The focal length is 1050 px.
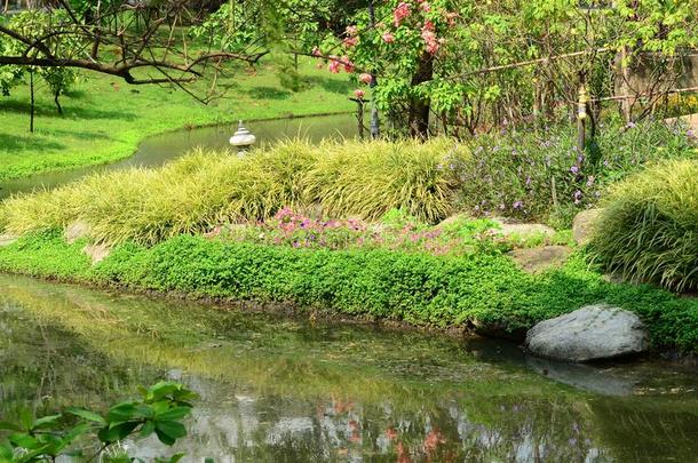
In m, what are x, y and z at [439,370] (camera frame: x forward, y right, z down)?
(9.29, 0.80, 1.23)

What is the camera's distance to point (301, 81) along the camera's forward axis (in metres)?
3.48

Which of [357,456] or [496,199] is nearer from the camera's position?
[357,456]

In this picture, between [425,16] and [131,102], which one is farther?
[131,102]

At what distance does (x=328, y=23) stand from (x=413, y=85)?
2.19 meters

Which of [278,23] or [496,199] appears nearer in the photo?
[278,23]

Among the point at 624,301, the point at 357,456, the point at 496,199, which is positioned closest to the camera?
the point at 357,456

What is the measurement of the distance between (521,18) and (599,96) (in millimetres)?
1576

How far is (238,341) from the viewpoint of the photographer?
34.8ft

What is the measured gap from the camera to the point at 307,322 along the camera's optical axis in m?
11.1

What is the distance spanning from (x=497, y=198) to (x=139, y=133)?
19.5 meters

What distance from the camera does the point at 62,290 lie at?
13156mm

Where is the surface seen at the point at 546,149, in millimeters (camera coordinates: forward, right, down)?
(12562, 2360, -985)

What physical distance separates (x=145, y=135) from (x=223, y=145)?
4779 millimetres

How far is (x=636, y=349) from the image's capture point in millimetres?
9164

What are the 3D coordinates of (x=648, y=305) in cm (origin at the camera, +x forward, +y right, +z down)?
(956, 272, 68)

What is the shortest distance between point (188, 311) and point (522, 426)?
5.12m

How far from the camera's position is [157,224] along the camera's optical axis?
13.6 m

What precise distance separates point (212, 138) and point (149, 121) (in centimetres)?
389

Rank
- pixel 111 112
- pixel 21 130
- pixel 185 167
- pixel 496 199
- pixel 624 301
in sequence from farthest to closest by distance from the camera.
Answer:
pixel 111 112
pixel 21 130
pixel 185 167
pixel 496 199
pixel 624 301

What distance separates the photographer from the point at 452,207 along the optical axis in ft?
43.2

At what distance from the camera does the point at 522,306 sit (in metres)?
10.1

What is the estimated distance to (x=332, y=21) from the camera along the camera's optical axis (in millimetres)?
19188
